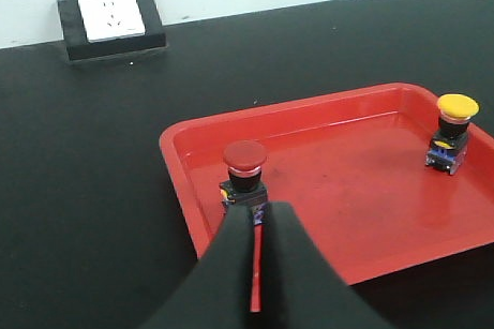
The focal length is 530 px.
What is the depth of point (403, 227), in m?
0.487
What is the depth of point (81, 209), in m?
0.512
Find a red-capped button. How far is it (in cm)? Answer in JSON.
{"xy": [244, 154], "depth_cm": 45.5}
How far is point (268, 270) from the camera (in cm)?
10.4
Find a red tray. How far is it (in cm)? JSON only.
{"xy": [380, 213], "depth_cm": 50.3}
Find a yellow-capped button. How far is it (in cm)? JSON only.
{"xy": [459, 106], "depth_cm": 52.6}
